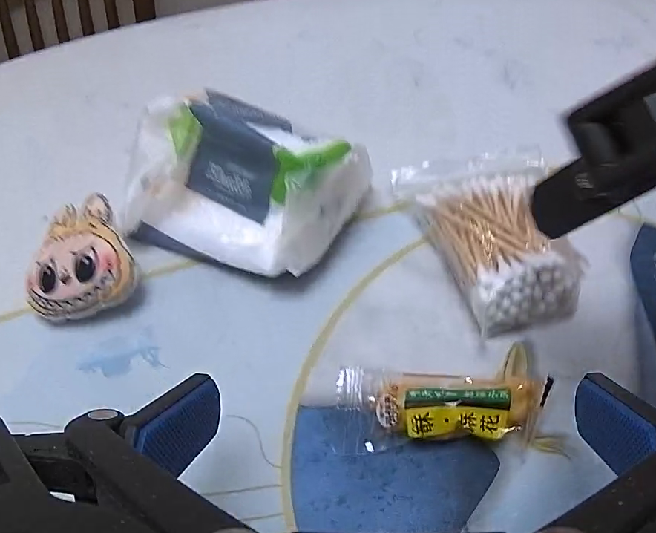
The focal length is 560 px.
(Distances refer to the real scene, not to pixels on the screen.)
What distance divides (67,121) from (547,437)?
33.2 centimetres

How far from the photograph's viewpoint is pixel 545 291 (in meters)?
0.199

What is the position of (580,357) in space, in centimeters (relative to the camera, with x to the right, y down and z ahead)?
(9.6, 3.6, 19.6)

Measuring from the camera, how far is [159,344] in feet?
0.695

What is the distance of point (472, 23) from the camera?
1.342 ft

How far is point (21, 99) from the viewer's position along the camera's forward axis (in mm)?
360

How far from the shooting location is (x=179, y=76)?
1.183ft

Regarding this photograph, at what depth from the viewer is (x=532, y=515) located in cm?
15.7

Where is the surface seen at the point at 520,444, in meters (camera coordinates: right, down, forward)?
(0.064, 0.061, 0.174)

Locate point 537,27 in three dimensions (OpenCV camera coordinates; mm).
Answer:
(171, -200, 408)

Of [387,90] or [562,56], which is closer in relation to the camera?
[387,90]

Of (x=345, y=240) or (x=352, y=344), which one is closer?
(x=352, y=344)

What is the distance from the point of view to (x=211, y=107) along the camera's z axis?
8.84 inches

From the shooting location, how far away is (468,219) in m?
0.227

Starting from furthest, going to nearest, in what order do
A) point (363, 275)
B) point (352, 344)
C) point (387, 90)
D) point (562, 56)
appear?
1. point (562, 56)
2. point (387, 90)
3. point (363, 275)
4. point (352, 344)

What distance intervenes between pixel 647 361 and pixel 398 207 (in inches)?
5.20

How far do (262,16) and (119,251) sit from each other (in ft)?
0.954

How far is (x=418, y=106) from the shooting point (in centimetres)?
32.1

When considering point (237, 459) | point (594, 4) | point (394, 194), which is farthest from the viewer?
point (594, 4)

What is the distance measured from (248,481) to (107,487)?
105 millimetres

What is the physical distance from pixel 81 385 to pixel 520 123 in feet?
0.885

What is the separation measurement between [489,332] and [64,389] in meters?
0.167

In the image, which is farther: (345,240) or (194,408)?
(345,240)
